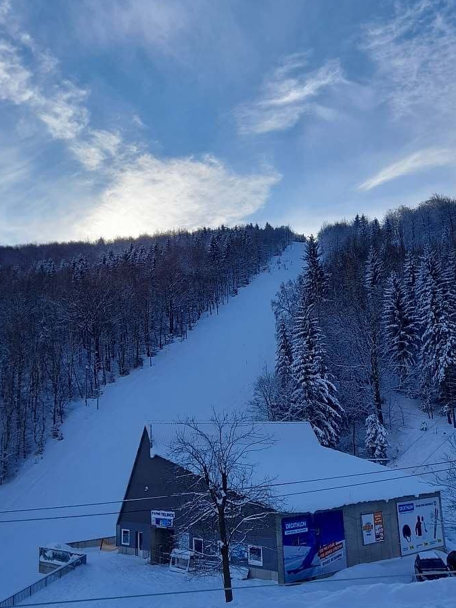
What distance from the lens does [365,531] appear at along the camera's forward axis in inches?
914

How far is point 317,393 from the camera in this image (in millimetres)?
40073

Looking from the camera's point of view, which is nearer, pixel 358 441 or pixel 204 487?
pixel 204 487

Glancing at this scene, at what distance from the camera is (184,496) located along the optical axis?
2495 cm

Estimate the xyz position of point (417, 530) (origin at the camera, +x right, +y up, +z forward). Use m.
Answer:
(10.38, -12.43, 25.06)

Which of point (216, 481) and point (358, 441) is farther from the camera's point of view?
point (358, 441)

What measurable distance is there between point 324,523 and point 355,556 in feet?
8.87

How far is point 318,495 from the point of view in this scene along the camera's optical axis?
75.6ft

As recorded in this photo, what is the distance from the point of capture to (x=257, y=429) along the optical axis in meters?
29.2

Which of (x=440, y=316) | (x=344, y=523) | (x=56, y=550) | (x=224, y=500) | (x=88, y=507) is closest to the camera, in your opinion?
(x=224, y=500)

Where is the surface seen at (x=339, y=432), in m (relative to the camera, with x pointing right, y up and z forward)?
(9.93, -11.46, 41.26)

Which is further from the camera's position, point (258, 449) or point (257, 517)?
point (258, 449)

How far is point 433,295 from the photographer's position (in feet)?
150

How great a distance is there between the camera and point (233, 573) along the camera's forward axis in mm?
22105

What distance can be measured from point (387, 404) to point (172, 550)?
94.6 ft

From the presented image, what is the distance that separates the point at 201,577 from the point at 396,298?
3627 cm

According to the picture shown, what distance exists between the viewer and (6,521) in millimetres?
32472

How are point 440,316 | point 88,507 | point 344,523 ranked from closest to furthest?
point 344,523 → point 88,507 → point 440,316

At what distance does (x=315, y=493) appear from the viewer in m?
23.1

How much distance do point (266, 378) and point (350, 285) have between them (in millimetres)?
17908

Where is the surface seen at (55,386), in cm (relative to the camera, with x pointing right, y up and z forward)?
(-1883, -908, 5130)

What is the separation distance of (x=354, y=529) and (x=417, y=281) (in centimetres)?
3759

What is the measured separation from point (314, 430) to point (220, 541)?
2204 cm
